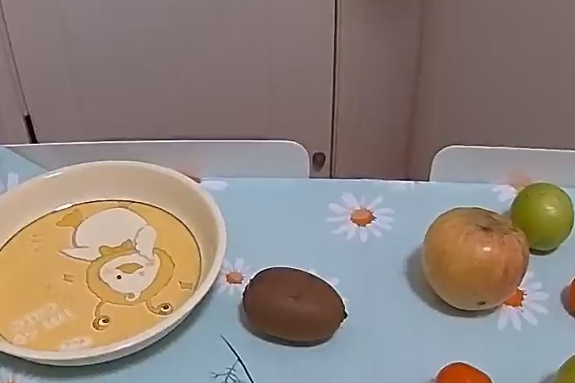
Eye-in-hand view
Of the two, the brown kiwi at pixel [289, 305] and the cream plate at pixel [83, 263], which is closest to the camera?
brown kiwi
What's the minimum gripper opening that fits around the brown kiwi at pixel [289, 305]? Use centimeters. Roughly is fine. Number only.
5
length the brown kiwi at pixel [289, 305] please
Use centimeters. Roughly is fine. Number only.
6
